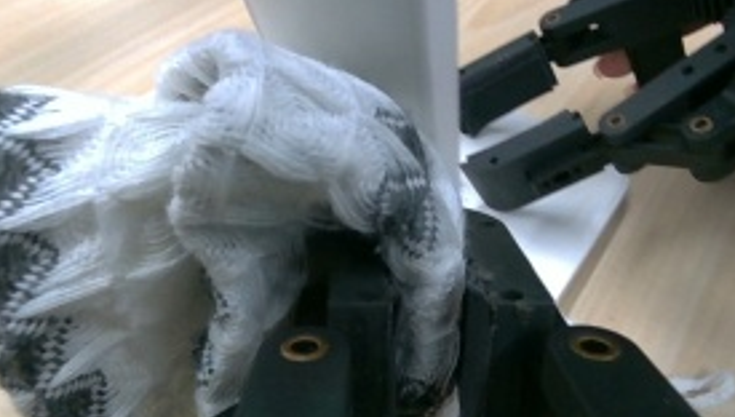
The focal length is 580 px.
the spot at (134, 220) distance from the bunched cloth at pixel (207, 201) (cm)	1.4
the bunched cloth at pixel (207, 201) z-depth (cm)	7.9
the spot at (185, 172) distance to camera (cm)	7.7
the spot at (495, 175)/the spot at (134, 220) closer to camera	spot at (134, 220)
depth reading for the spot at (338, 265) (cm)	8.6
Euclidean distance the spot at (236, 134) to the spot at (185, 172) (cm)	0.9
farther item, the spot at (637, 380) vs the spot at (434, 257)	spot at (434, 257)
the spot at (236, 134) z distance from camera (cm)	7.4
